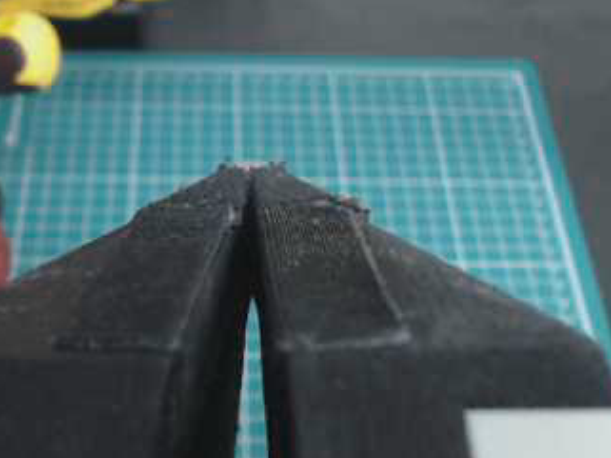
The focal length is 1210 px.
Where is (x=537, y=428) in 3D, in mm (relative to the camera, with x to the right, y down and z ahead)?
(13, 11, 71)

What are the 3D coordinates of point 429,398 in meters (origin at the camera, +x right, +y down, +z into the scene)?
(0.007, 0.010, 0.074)

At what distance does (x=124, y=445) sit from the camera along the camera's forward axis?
0.227ft

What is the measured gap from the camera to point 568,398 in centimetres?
7.4

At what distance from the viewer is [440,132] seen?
0.593 m

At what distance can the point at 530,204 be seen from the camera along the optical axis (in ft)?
1.863

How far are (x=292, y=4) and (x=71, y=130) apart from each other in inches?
5.78

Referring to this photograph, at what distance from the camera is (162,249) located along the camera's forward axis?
0.111 meters

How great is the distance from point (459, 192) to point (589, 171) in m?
0.067

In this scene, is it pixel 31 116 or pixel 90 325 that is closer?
pixel 90 325

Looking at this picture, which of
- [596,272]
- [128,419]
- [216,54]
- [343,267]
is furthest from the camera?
[216,54]

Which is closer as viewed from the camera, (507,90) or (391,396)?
(391,396)

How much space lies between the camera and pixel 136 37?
2.021ft

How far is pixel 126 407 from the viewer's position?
2.83 inches

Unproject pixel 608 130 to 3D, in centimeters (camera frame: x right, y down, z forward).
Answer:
(15.1, -4.9, 60.5)

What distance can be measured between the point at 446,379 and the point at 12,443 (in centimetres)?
2.6

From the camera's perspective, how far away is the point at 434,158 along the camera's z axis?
58.1 cm

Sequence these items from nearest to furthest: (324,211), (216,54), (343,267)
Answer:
(343,267), (324,211), (216,54)

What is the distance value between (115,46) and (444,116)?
0.170 m

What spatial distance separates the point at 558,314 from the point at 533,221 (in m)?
0.052

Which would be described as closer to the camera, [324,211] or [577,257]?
[324,211]

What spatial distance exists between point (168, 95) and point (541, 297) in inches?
7.99

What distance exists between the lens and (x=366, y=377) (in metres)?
0.075
